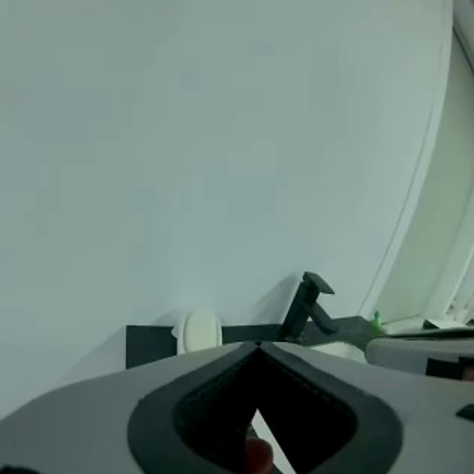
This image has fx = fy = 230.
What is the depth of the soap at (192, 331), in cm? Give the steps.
Physical size: about 8.4 cm
Opposite edges: (176, 334), (221, 328)
Size in pixels = sqrt((221 - 176)^2 + (334 - 328)^2) = 45 px
Distance = focal length * physical size / size in pixels = 230 * 8.4 / 45 = 42.9 cm
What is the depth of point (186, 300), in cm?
44.9
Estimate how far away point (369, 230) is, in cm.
64.4
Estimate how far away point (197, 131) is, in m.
0.354
